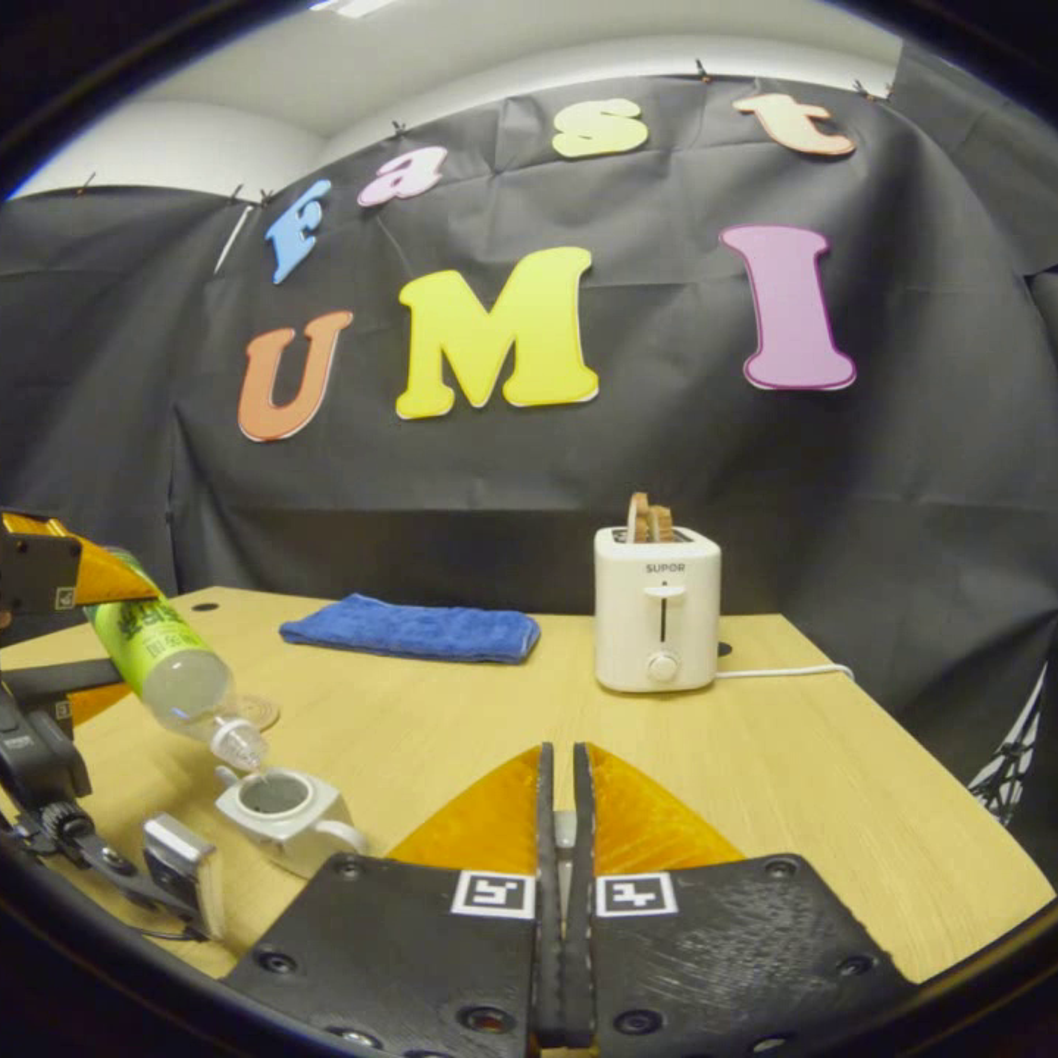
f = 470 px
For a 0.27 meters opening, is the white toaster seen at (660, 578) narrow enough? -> Yes
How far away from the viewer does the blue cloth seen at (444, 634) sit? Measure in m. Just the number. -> 0.560
